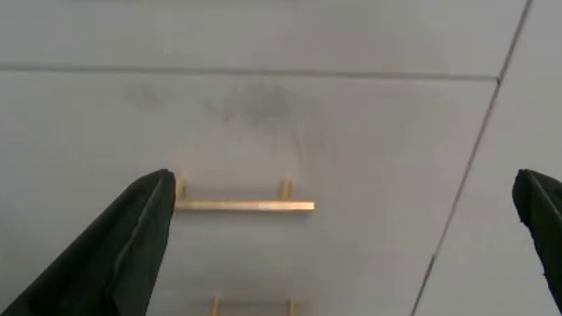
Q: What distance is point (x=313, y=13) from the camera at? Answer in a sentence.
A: The range from the camera to point (x=313, y=13) is 0.303 m.
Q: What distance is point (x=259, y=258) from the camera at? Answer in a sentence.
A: The range from the camera to point (x=259, y=258) is 0.539 m.
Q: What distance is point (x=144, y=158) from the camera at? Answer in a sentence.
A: The range from the camera to point (x=144, y=158) is 0.406 m.
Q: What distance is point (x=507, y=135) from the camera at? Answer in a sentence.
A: The range from the camera to point (x=507, y=135) is 0.378 m.
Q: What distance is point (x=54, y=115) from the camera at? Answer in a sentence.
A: The range from the camera to point (x=54, y=115) is 0.371 m.
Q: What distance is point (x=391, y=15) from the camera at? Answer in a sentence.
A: The range from the camera to point (x=391, y=15) is 0.302 m.
